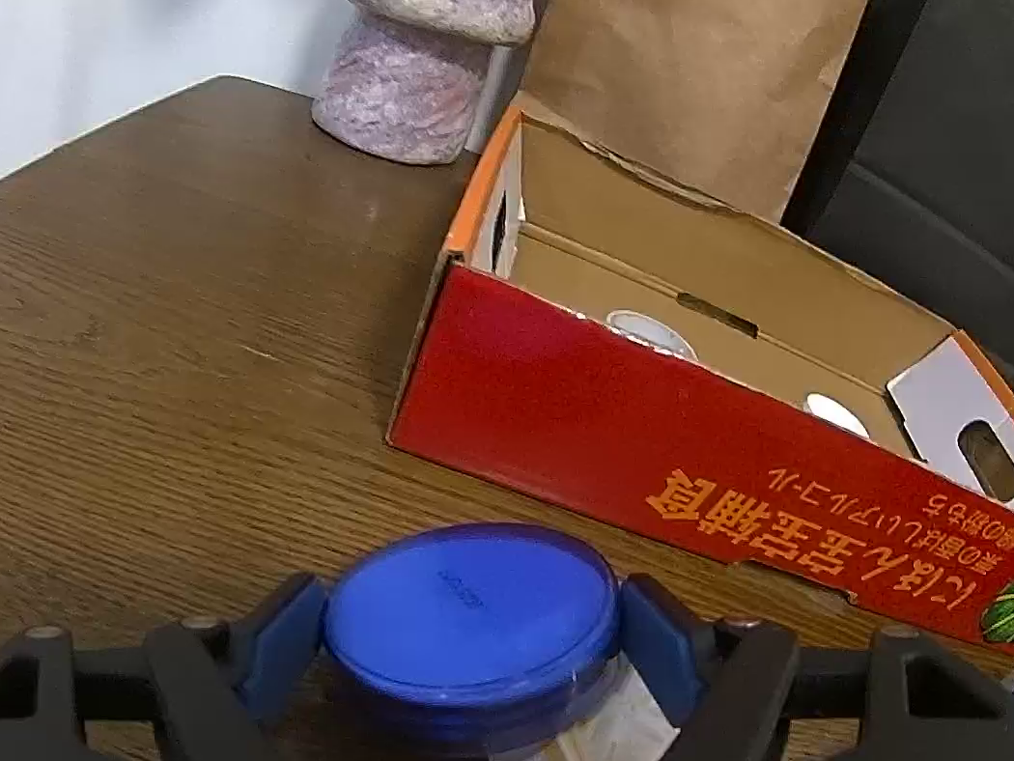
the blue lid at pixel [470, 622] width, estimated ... 6 centimetres
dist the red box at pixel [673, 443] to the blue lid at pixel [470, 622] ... 10 centimetres
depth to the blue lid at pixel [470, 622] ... 14 centimetres
